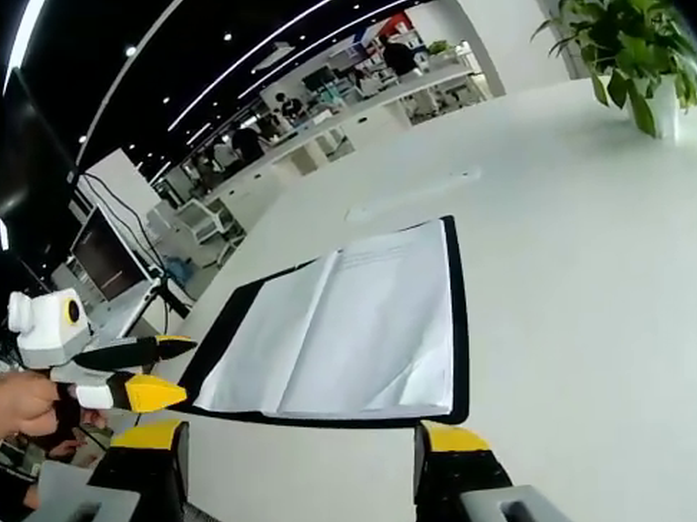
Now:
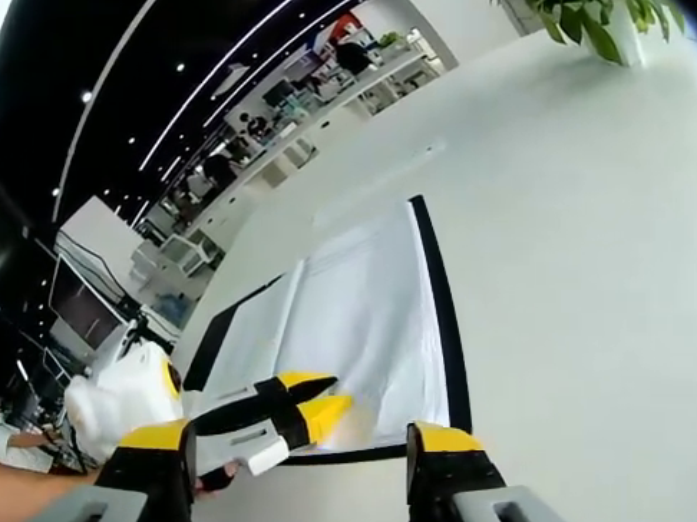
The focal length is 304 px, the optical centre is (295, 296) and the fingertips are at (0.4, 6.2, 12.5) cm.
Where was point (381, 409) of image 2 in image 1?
[406, 387]
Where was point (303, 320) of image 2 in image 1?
[334, 306]
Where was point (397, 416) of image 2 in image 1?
[420, 395]
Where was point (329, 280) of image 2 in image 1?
[361, 275]
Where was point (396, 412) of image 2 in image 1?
[416, 392]
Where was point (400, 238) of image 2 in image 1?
[430, 251]
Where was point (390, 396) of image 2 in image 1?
[415, 378]
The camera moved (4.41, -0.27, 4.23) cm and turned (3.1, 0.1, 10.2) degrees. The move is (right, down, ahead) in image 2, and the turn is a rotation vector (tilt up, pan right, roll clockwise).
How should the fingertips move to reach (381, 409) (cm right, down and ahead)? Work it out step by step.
Same point in image 1: (406, 387)
Lens distortion: too large to triangulate
Depth by eye ≈ 19.9 cm
Right of the camera ≈ 6.1 cm
Down from the camera ≈ 8.1 cm
From the fingertips = (right, down, depth) − fingertips = (6.1, 8.1, 19.9) − (0.4, 6.2, 12.5) = (5.7, 1.9, 7.4) cm
Between the fingers? no
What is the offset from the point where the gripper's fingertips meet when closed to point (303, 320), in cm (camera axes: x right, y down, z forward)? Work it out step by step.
Same point in image 1: (334, 306)
Lens distortion: small
With the camera's turn undone = (334, 306) rotated by (-3.1, -0.1, -10.2) degrees = (336, 315)
Disparity in x = 336 − 303 = 33 px
Pixels from centre = 336 − 295 = 41 px
Depth = (focal length × move right − pixels from centre × move ahead) / disparity = (304 × 4.41 − 41 × 4.23) / 33 = (1340.64 − 173.43) / 33 = 1167.21 / 33 = 35.4 cm
Right of the camera = (x − centre x) × depth / focal length = (303 − 295) × 35.4 / 304 = 0.9 cm
Down from the camera = (y − centre y) × depth / focal length = (320 − 296) × 35.4 / 304 = 2.8 cm
From the fingertips = (right, down, depth) − fingertips = (0.9, 2.8, 35.4) − (0.4, 6.2, 12.5) = (0.5, -3.4, 22.9) cm
Between the fingers? no
